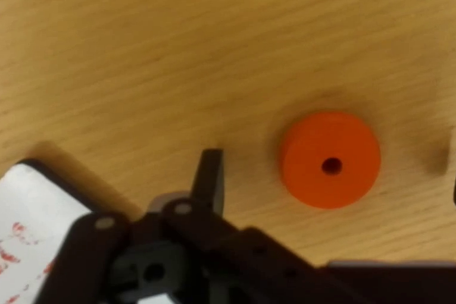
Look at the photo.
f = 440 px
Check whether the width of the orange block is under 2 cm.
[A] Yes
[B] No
[B] No
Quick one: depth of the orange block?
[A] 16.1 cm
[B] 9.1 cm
[A] 16.1 cm
